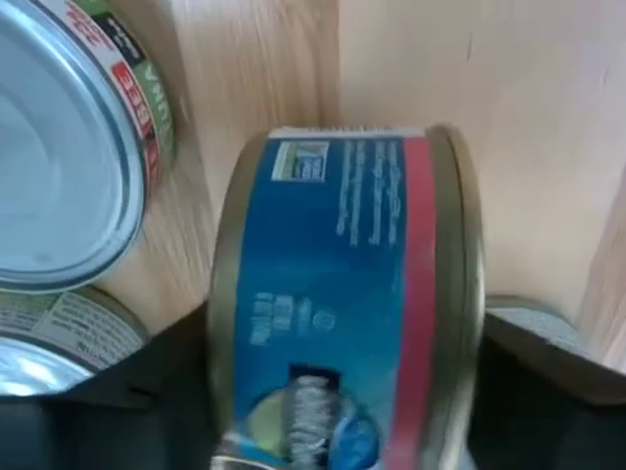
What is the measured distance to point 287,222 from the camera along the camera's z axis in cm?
7.1

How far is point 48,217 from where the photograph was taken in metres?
0.098

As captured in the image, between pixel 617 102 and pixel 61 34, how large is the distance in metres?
0.138

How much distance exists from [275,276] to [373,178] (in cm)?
2.4

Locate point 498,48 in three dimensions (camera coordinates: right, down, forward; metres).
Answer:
(0.047, -0.047, 0.110)

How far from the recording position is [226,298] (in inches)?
2.71

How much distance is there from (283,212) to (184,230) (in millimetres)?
79

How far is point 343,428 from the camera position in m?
0.069

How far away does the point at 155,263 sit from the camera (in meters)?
0.149

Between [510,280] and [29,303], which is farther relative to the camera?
[510,280]

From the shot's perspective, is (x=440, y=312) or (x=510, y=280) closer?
(x=440, y=312)

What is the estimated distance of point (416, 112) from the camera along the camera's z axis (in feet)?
0.391

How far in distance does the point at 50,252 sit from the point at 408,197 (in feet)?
0.291

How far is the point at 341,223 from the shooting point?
0.229 feet

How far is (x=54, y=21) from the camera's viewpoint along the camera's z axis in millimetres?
80

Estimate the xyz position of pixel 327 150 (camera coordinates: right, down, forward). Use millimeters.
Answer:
(3, -16, 80)

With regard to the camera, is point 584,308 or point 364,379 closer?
point 364,379
